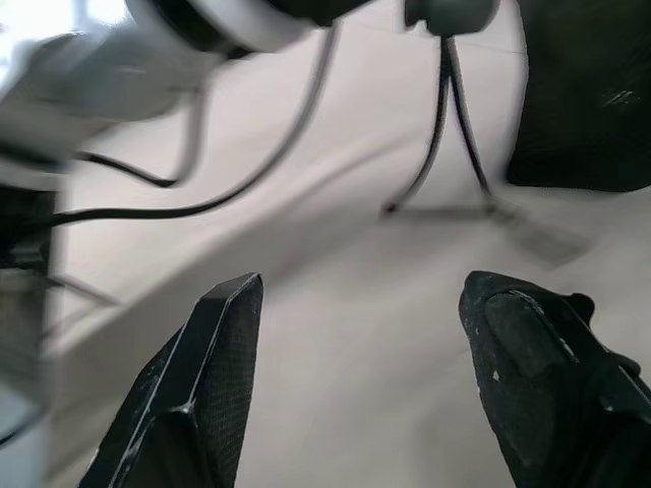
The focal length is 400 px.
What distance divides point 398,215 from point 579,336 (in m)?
0.150

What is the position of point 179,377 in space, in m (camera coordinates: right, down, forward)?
(-0.022, 0.020, 0.061)

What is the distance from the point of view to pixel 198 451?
6.1 cm

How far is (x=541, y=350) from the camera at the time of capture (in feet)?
0.219

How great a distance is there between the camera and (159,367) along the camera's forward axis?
0.064 m

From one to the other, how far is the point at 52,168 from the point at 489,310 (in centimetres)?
19.5

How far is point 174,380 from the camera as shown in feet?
0.199

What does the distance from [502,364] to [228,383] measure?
0.169 feet

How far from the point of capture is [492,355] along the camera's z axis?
0.265ft

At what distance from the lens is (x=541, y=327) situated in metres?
0.068

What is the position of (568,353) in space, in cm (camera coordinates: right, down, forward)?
(3.9, 1.7, 6.3)

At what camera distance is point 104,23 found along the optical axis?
0.138 meters

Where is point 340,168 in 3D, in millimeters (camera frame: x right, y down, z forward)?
(11, -48, 256)

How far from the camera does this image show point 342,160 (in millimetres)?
260

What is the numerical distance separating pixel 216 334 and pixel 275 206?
192 mm

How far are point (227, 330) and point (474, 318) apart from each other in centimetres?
5.3

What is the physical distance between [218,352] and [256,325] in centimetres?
2.8

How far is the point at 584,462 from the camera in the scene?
0.197 ft
